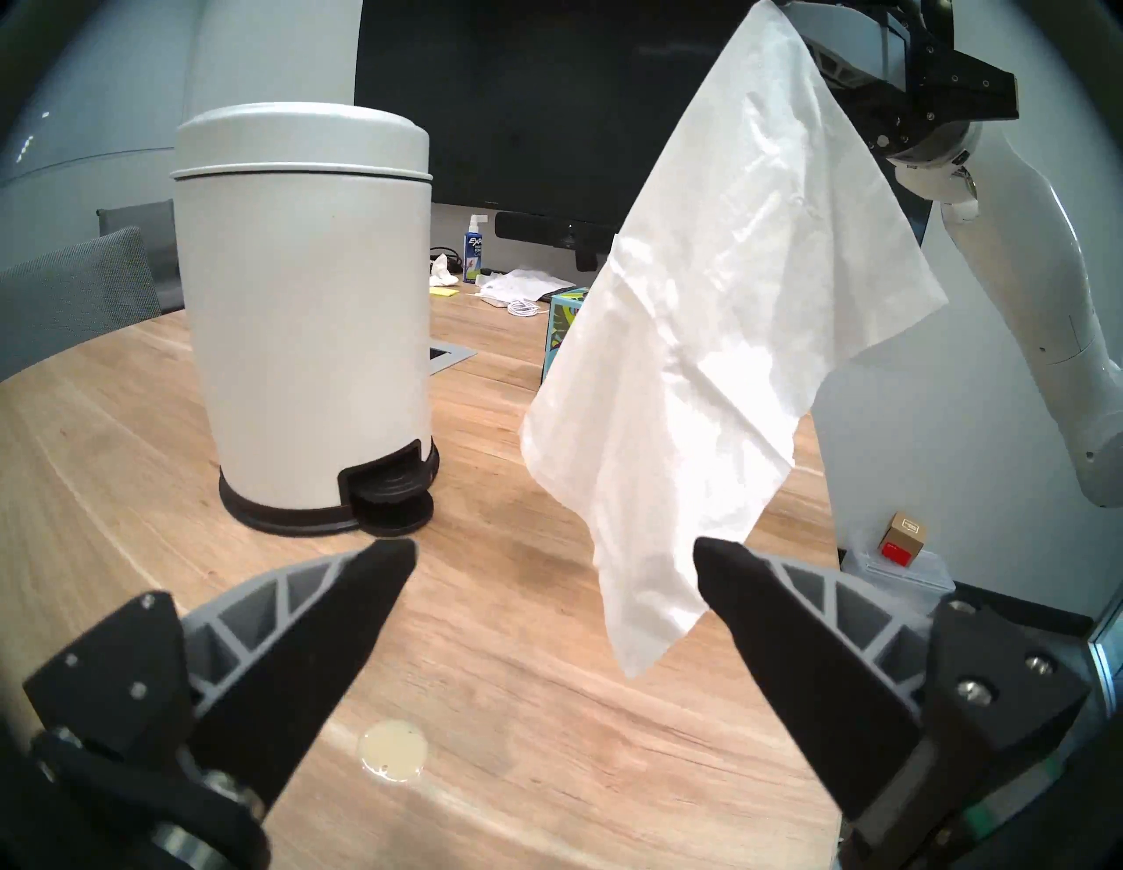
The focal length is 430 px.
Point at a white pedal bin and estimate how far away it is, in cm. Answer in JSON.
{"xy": [305, 315], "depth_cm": 22.7}
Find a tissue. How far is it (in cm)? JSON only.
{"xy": [716, 315], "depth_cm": 14.1}
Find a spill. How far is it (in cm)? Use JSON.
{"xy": [391, 749], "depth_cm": 17.9}
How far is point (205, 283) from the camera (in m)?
0.212
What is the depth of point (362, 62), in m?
1.132
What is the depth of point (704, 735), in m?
0.204
